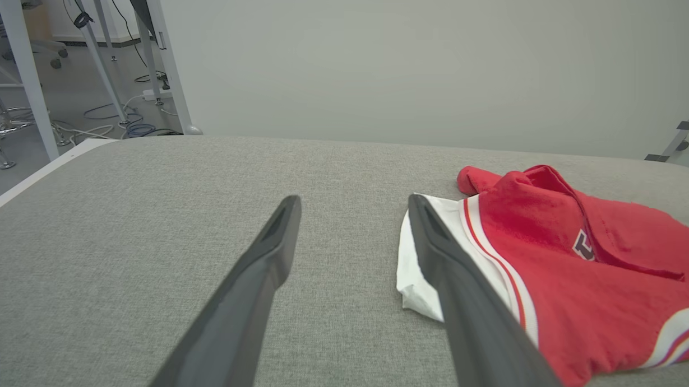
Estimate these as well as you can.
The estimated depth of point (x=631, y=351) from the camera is 6.2 inches.
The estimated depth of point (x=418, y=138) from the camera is 25.4 inches.
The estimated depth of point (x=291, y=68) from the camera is 22.3 inches.
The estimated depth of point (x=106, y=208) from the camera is 10.3 inches.
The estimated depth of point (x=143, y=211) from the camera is 10.2 inches.
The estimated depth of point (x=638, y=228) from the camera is 9.1 inches.
